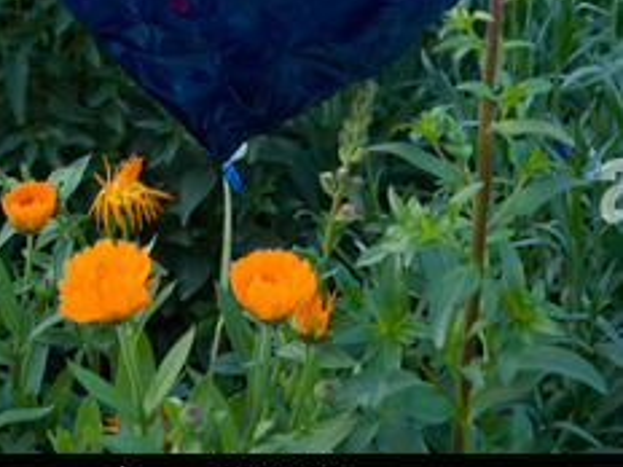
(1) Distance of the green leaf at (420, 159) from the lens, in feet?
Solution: about 4.6 ft
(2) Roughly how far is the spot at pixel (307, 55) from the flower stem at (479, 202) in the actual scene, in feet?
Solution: about 0.9 ft
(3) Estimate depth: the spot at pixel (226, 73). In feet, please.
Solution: about 5.4 ft
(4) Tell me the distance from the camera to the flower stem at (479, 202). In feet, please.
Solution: about 4.5 ft
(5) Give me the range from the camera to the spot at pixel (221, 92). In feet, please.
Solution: about 5.5 ft
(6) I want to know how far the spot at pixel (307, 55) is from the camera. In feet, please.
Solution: about 5.3 ft
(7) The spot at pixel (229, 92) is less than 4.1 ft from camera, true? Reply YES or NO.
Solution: NO
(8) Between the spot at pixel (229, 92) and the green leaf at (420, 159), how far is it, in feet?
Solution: about 0.9 ft
